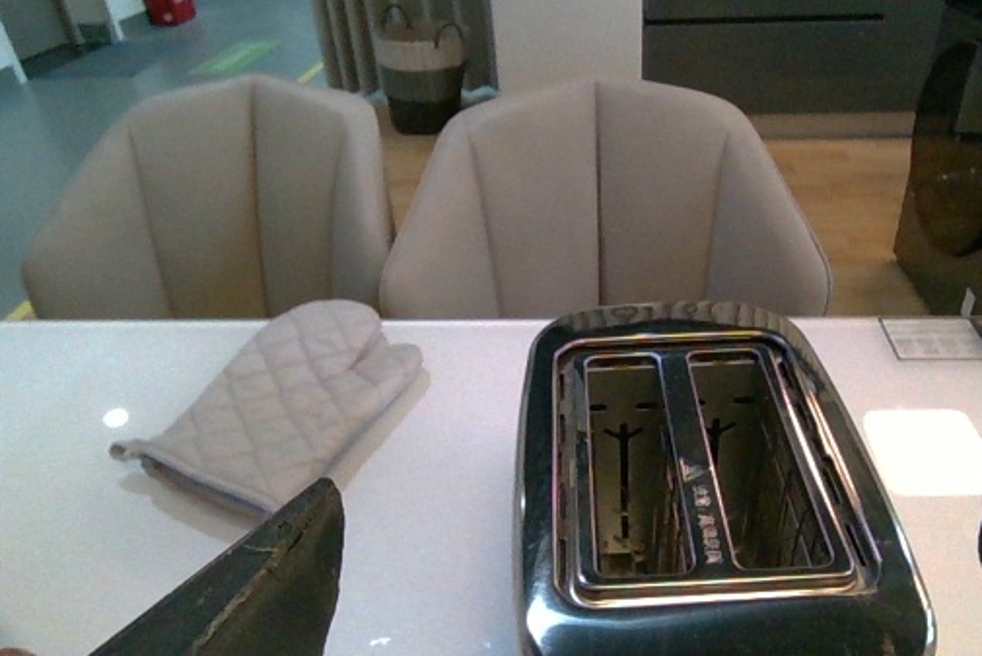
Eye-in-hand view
What's the distance from the claw tips to the toaster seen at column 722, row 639?
Answer: 7.2 inches.
